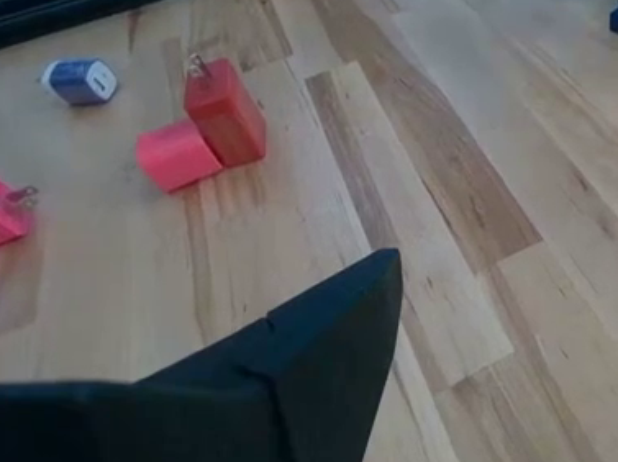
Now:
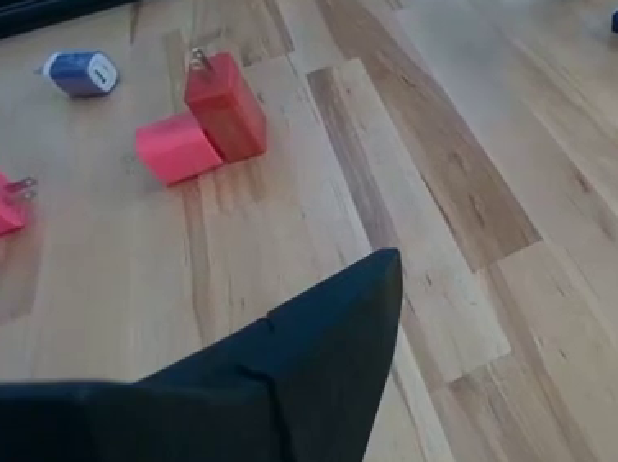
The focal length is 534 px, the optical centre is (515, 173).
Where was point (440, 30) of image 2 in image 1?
[437, 32]
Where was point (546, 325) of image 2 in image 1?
[548, 325]
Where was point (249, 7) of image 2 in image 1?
[248, 12]
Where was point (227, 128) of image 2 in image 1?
[226, 134]
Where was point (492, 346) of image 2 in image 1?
[494, 347]
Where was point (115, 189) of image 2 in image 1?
[116, 196]
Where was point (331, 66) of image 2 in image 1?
[330, 70]
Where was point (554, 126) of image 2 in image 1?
[553, 127]
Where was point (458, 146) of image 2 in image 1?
[457, 148]
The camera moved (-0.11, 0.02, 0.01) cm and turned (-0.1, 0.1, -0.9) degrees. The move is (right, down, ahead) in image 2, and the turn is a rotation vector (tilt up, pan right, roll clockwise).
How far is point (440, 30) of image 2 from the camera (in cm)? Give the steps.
Match in image 1: (437, 32)
Lens distortion: small
With the camera's turn undone = (437, 32) rotated by (0.1, -0.1, 0.9) degrees = (438, 30)
Shift in x = 438 - 440 = -2 px, too small to triangulate
Depth by eye ≈ 44.4 cm
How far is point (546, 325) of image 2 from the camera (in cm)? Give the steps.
Match in image 1: (548, 325)
Lens distortion: small
With the camera's turn undone = (548, 325) rotated by (0.1, -0.1, 0.9) degrees = (545, 324)
Shift in x = 545 - 546 = -1 px, too small to triangulate
Depth by eye ≈ 26.4 cm
